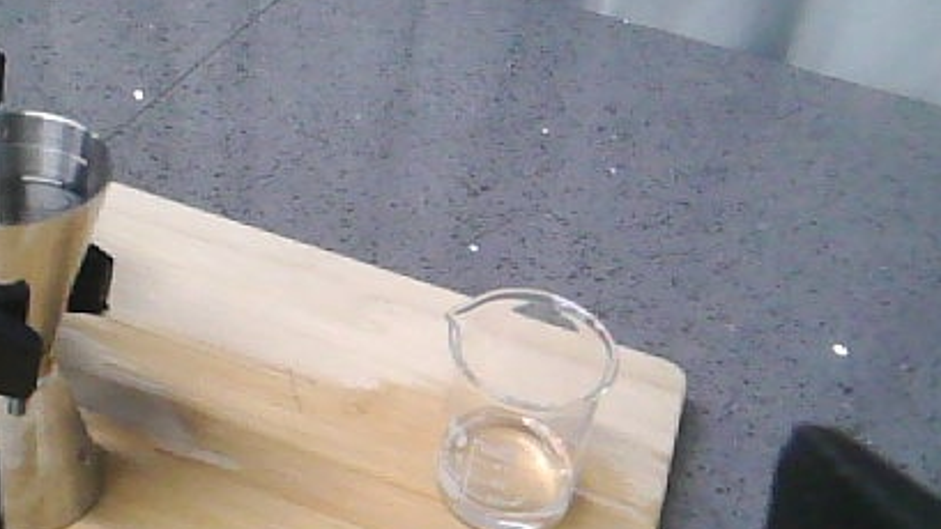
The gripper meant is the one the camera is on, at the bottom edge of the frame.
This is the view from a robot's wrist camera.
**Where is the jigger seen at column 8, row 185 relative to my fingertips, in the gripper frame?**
left by 9.6 centimetres, down by 2.3 centimetres and forward by 16.7 centimetres

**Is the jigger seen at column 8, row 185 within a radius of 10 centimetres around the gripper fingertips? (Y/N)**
N

